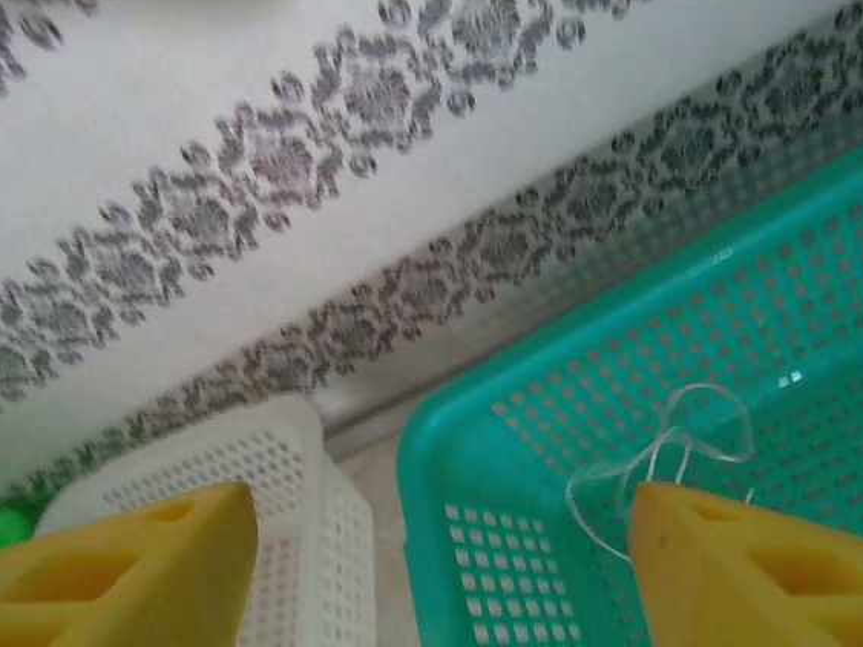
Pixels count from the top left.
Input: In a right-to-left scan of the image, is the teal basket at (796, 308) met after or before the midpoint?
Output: before
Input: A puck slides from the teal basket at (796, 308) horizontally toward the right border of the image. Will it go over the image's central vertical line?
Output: no
